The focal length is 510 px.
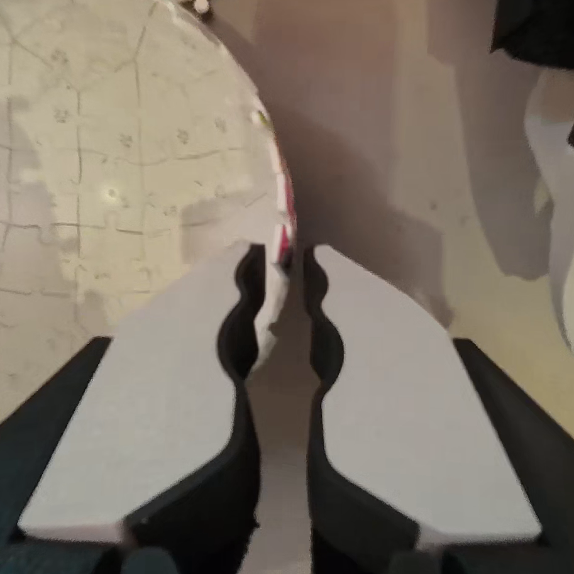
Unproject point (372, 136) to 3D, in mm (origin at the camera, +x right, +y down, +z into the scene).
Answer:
(31, -54, 182)

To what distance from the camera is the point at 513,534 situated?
6.3 cm

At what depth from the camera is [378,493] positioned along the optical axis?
0.067m

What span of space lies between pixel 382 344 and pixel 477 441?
0.024 metres

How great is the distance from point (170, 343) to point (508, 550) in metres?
0.061

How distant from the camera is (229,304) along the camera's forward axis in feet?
0.334

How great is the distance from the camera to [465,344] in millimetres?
93

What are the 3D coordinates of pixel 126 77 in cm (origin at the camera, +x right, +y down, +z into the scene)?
(-5.1, -6.7, 16.2)

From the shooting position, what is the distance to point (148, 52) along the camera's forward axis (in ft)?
0.491

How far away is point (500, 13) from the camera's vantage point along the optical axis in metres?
0.102

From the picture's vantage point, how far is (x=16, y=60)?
156mm

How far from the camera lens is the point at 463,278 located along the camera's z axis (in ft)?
0.585

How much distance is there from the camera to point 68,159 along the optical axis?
187 millimetres

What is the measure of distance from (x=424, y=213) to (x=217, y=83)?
0.274 ft

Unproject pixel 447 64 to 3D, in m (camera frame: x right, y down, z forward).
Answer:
(0.054, -0.075, 0.172)
